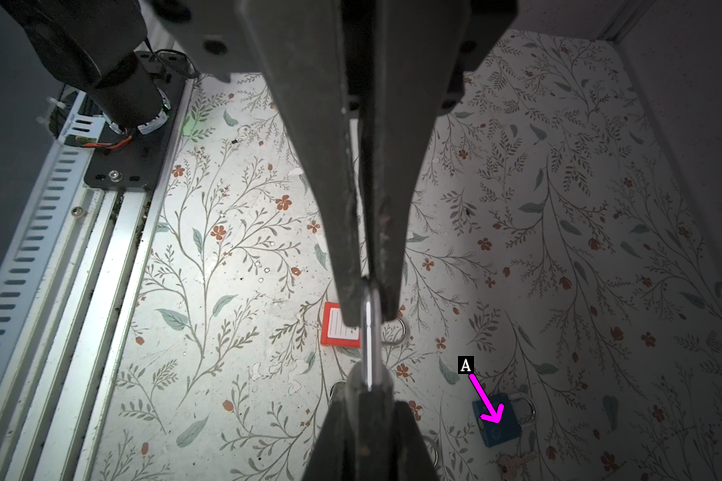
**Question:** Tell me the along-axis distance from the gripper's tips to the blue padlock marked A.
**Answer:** 0.118 meters

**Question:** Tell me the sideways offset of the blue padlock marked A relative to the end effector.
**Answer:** 0.123 meters right

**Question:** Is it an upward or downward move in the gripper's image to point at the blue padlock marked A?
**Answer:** down

